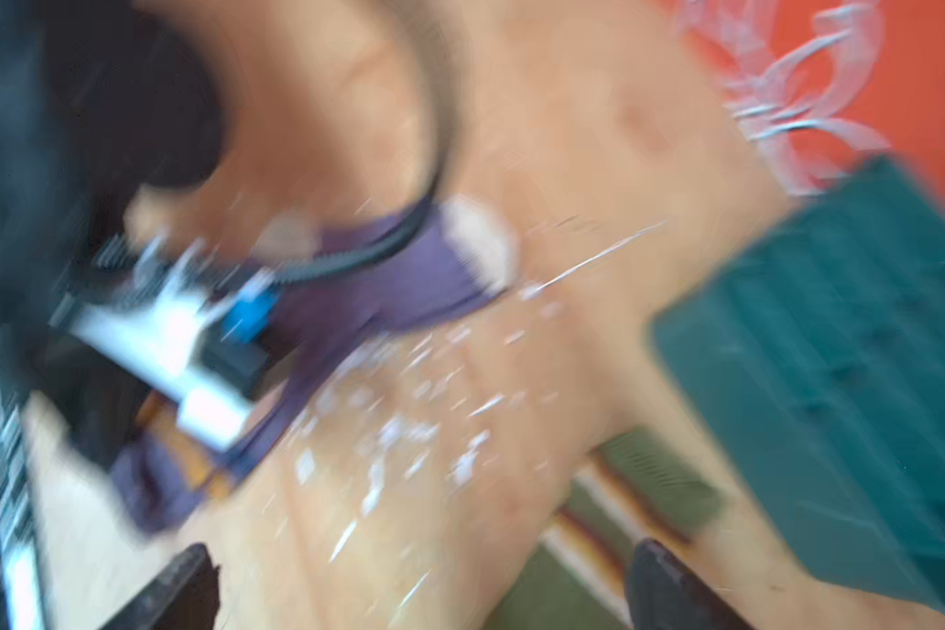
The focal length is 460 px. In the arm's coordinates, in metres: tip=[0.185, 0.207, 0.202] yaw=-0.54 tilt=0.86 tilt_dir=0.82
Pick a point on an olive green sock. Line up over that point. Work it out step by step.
Olive green sock: at (534, 622)
Spot straight below the gripper: (338, 516)
Offset right in the image ~ 0.119 m
Offset up in the image ~ -0.057 m
Image right, in the arm's axes = (cos(yaw), sin(yaw)) = (cos(-0.54), sin(-0.54)) = (0.858, -0.514)
Image up, in the arm's axes = (-sin(yaw), cos(yaw)) = (0.514, 0.858)
Move = offset right * image right + offset up * image up = 0.119 * (0.858, -0.514) + (-0.057) * (0.514, 0.858) = (0.073, -0.110) m
Goal = tip + move = (0.185, 0.207) + (0.073, -0.110) = (0.258, 0.097) m
Length of the move = sqrt(0.073**2 + (-0.110)**2) = 0.132 m
Lined up to begin with (within 0.02 m)? 0.132 >= 0.02, so no
